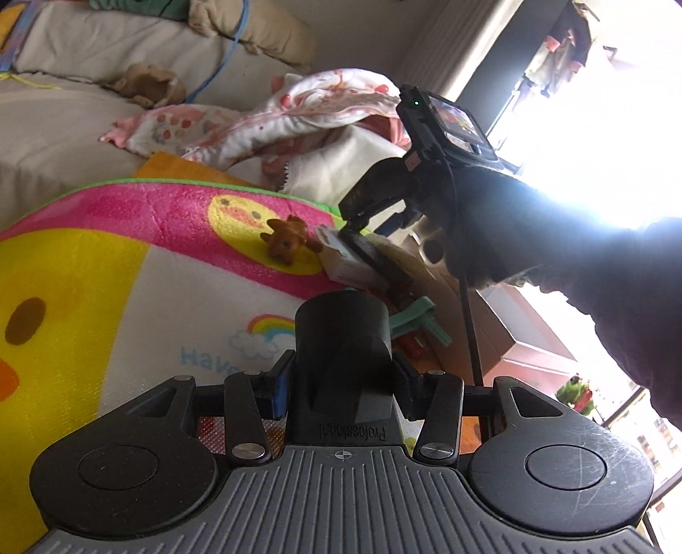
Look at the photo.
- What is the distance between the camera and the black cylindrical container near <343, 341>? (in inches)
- Maybe 4 in.
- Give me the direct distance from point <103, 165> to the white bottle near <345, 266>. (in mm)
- About 408 mm, straight-line.
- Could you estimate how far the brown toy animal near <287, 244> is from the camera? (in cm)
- About 25 cm from the camera.
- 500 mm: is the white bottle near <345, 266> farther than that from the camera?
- nope
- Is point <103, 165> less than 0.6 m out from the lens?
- yep
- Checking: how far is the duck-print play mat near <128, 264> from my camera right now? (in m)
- Close to 0.15 m.
